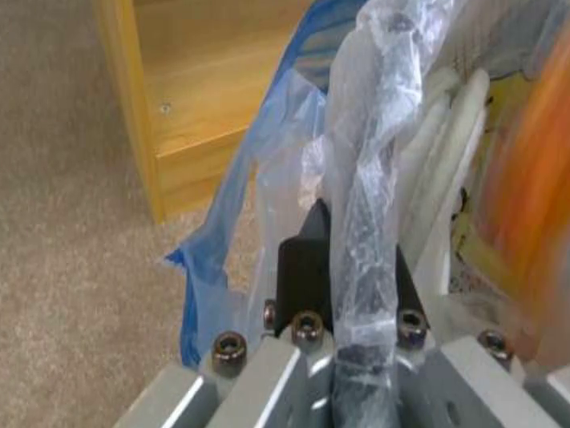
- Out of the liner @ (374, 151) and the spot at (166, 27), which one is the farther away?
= spot at (166, 27)
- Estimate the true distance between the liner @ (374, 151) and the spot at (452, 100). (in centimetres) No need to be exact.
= 8
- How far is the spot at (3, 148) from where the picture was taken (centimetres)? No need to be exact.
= 60
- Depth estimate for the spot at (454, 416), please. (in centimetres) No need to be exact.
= 8
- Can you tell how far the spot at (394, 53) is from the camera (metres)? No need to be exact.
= 0.11
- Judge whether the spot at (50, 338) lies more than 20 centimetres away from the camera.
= Yes
